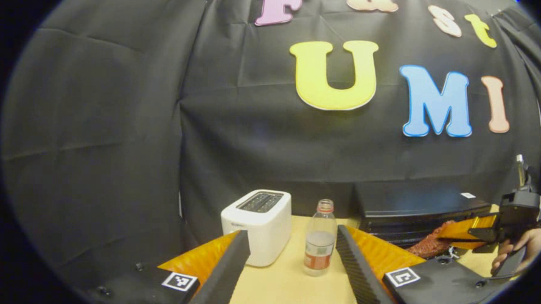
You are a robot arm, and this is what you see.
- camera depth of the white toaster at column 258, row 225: 37.8cm
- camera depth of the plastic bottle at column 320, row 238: 34.7cm
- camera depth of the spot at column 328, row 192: 68.9cm
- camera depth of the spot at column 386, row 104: 60.0cm
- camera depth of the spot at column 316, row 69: 66.1cm
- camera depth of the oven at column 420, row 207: 31.4cm
